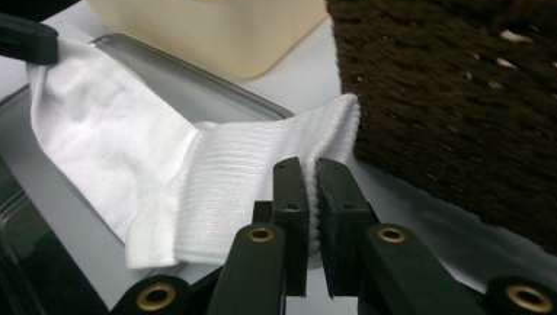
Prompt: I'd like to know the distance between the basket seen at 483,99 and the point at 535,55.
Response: 1.0 inches

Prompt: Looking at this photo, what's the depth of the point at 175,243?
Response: 6.5 inches

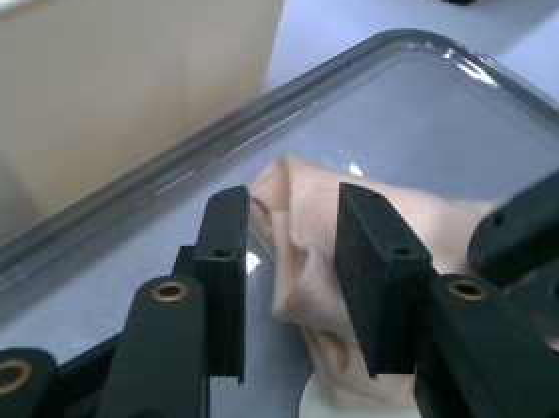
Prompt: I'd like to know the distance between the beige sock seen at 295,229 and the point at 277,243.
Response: 0.3 inches

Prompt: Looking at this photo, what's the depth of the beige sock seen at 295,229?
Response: 4.1 inches

